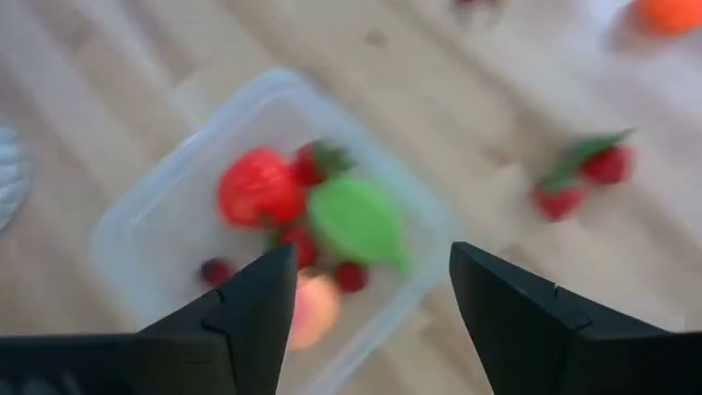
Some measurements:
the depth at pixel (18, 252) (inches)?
11.1 in

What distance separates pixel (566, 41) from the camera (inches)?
11.9 in

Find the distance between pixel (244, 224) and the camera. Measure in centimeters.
23.9 cm

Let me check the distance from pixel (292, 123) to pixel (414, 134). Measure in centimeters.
10.1 cm

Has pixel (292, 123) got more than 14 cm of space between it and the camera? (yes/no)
yes

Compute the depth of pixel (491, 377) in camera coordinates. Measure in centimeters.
8.4 cm

